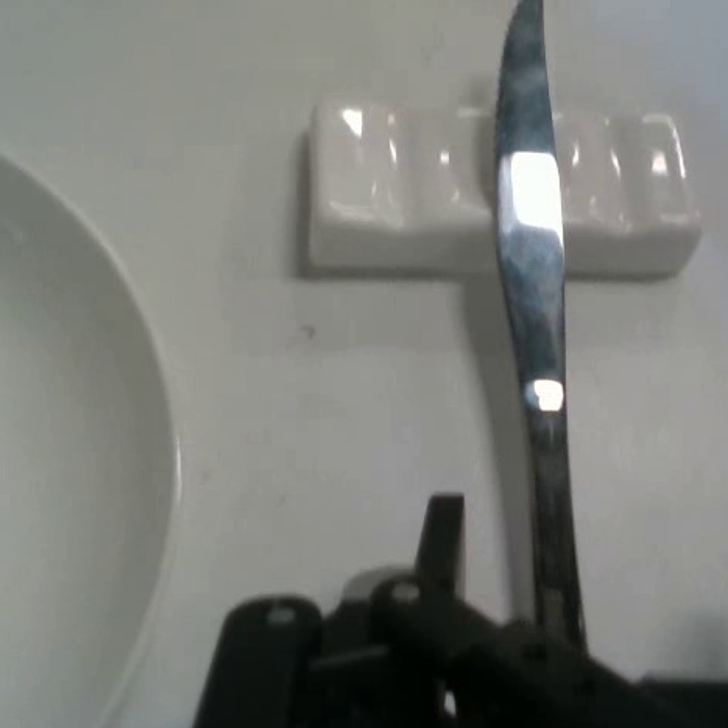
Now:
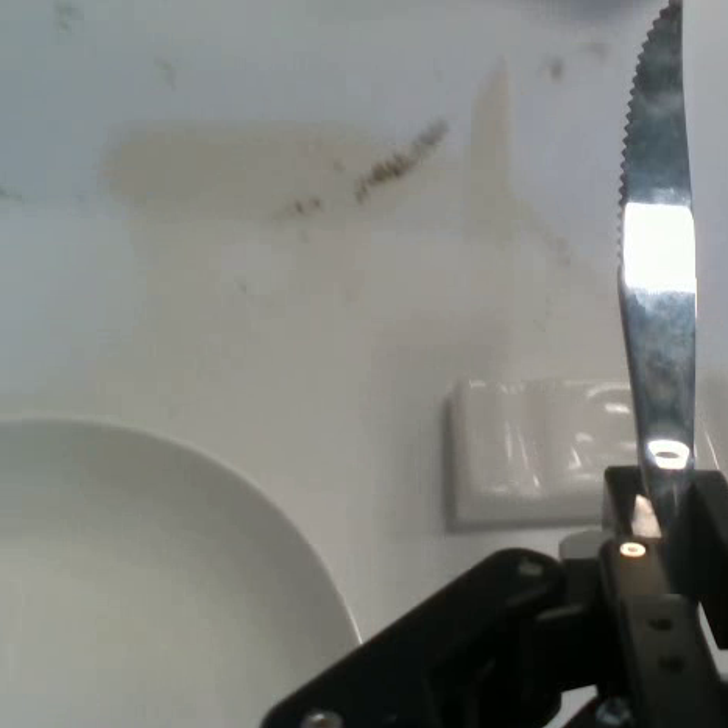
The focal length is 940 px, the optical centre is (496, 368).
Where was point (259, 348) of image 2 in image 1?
[77, 55]
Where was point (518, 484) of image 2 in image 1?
[381, 216]
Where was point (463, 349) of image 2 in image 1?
[332, 76]
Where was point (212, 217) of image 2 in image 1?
out of view
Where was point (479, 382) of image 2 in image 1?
[341, 100]
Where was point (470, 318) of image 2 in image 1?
[342, 42]
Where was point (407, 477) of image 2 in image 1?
[253, 213]
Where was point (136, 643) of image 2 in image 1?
out of view
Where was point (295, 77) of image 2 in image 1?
out of view
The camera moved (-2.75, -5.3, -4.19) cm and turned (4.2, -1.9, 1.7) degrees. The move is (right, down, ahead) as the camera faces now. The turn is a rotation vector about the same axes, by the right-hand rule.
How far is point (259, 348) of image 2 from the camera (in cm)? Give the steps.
Match in image 1: (77, 55)
Lens distortion: small
With the camera's turn undone = (77, 55) rotated by (-4.2, 1.9, -1.7) degrees = (114, 145)
Disparity in y = 145 - 348 = -203 px
Pixels from centre = 145 - 368 = -223 px
Depth = (focal length · move down - pixels from centre · move ahead) / disparity = (940 · (-5.3) - (-223) · (-4.19)) / (-203) = (-4982 - 934.37) / (-203) = -5916.37 / (-203) = 29.1 cm
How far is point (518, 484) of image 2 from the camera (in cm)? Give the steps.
Match in image 1: (381, 216)
Lens distortion: small
With the camera's turn undone = (381, 216) rotated by (-4.2, 1.9, -1.7) degrees = (410, 289)
Disparity in y = 289 - 484 = -195 px
Pixels from centre = 289 - 368 = -79 px
Depth = (focal length · move down - pixels from centre · move ahead) / disparity = (940 · (-5.3) - (-79) · (-4.19)) / (-195) = (-4982 - 331.01) / (-195) = -5313.01 / (-195) = 27.2 cm
